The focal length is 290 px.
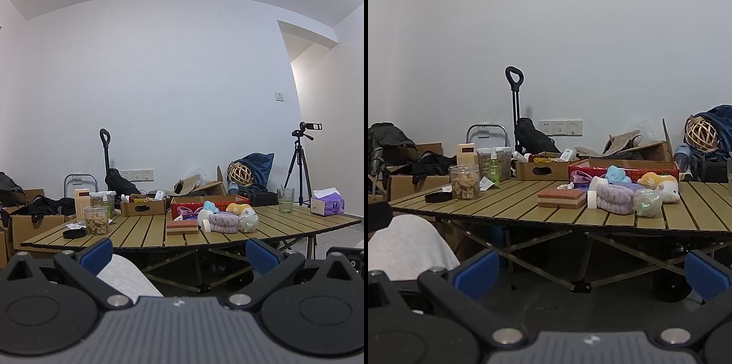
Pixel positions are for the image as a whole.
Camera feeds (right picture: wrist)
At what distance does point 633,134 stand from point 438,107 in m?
1.345

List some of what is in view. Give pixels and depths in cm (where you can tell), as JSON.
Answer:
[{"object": "lilac rolled towel", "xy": [613, 198], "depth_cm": 58.8}, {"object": "slatted table", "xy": [727, 211], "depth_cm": 55.5}, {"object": "pale crinkled ball", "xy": [647, 202], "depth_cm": 55.1}, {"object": "yellow-white plush", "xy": [662, 188]}, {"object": "blue plush", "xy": [617, 173], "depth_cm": 75.2}, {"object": "red-brown sponge block", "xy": [562, 198], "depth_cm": 66.4}]

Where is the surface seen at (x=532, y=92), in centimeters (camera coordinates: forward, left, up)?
(165.9, 11.4, 53.1)

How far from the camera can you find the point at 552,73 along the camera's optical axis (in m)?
1.604

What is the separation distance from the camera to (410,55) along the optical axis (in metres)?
1.870

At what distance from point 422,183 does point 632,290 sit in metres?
1.040

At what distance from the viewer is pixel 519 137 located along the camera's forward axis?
4.829 feet

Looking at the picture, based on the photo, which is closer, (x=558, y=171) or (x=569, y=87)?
(x=558, y=171)

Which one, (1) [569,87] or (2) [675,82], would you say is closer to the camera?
(2) [675,82]

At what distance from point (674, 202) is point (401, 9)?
8.146ft

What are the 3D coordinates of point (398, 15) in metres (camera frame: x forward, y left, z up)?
(1.857, 1.326, 1.365)

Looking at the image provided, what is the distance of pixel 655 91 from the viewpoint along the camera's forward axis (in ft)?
4.740

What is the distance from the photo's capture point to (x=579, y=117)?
1597 millimetres

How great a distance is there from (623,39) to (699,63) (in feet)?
1.479

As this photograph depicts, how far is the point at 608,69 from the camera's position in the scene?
1.504 meters

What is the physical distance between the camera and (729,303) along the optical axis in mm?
60

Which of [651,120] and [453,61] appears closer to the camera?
[651,120]

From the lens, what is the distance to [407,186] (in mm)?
1237
